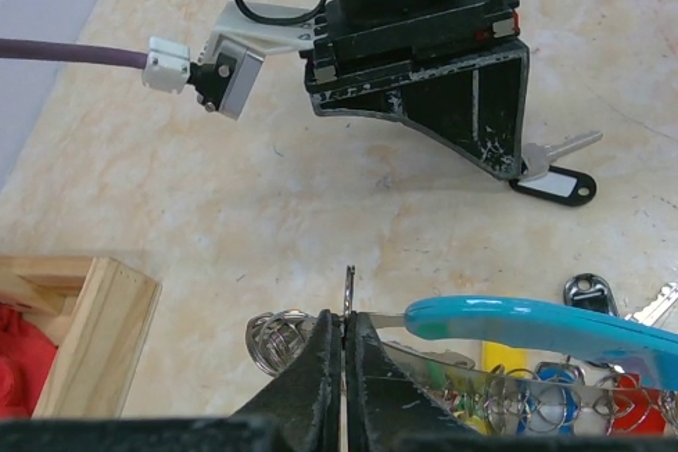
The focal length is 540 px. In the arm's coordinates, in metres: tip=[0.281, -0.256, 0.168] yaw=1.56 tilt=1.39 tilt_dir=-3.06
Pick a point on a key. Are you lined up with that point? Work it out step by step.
Key: at (538, 158)
Spot straight below the gripper: (494, 425)
Offset right in the picture ≈ 0.044 m
Offset up in the picture ≈ 0.145 m
Picture right, in the arm's axes = (cos(yaw), sin(yaw)) = (cos(1.56), sin(1.56)) = (0.011, 1.000)
Picture up, in the arm's axes = (-sin(yaw), cos(yaw)) = (-1.000, 0.011)
Move = offset right × picture right + offset up × picture up = 0.044 × (0.011, 1.000) + 0.145 × (-1.000, 0.011) = (-0.145, 0.046) m
New position = tip + move = (0.281, -0.256) + (-0.145, 0.046) = (0.136, -0.210) m
Distance to move = √((-0.145)² + 0.046²) = 0.152 m
Lined up (within 0.02 m)? 0.152 ≥ 0.02, so no
